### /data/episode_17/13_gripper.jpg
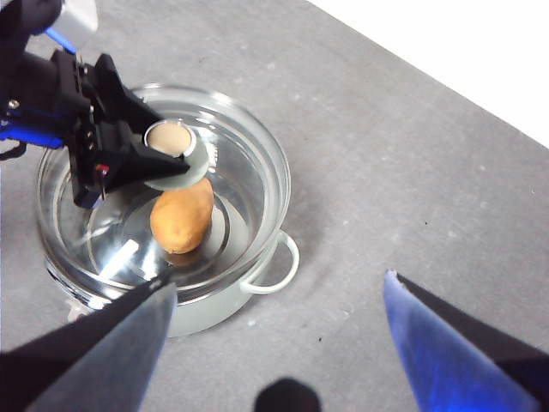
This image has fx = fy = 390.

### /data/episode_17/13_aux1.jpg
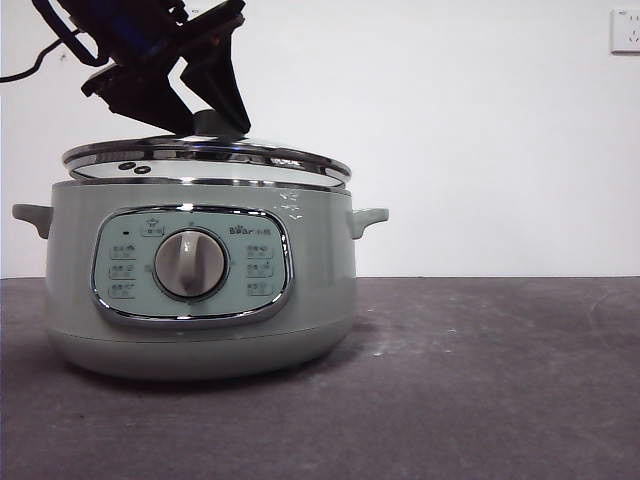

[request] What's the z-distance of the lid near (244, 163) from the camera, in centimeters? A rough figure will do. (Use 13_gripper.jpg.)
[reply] roughly 44 cm
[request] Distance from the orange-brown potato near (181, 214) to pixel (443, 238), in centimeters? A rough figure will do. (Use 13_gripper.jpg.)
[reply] roughly 38 cm
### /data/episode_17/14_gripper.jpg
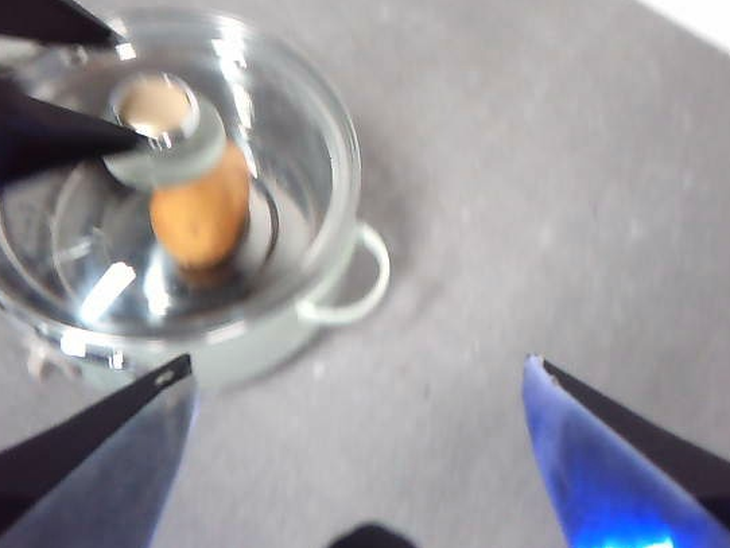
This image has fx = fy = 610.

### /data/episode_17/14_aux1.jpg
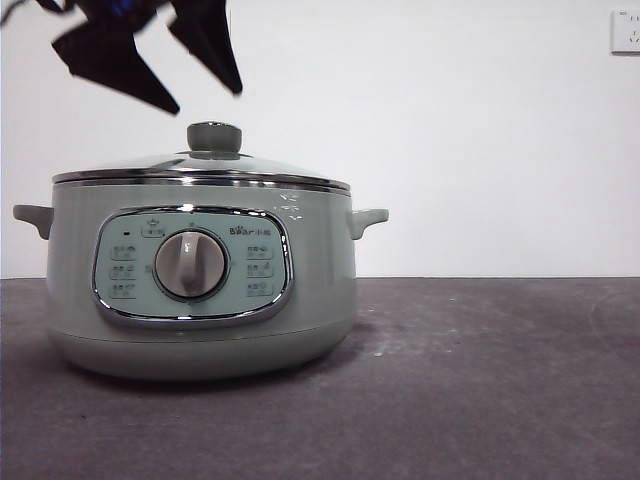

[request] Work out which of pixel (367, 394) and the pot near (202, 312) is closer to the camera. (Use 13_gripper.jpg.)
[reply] the pot near (202, 312)
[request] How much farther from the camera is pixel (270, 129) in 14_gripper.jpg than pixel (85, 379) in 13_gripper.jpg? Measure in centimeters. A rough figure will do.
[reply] 36 cm
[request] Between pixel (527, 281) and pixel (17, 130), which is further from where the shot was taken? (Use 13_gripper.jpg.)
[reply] pixel (527, 281)
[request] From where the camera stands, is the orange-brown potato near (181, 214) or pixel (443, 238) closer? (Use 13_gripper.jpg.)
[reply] the orange-brown potato near (181, 214)
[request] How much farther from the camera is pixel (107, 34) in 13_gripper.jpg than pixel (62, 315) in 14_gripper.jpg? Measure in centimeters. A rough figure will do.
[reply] 33 cm
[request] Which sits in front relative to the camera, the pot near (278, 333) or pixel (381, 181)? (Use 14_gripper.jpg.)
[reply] the pot near (278, 333)
